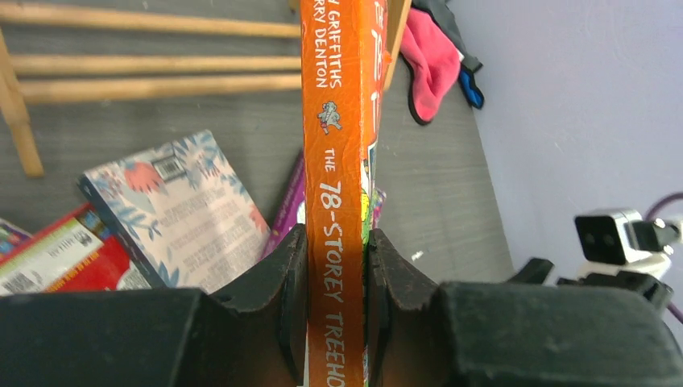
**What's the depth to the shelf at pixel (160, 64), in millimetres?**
~339 mm.

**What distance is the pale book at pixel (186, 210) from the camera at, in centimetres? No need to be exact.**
~32 cm.

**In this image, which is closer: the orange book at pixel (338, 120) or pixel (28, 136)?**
The orange book at pixel (338, 120).

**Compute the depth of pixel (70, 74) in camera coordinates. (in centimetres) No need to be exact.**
~32 cm.

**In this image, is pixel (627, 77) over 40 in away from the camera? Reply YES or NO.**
NO.

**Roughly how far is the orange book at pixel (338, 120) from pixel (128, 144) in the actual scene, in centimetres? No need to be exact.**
~31 cm.

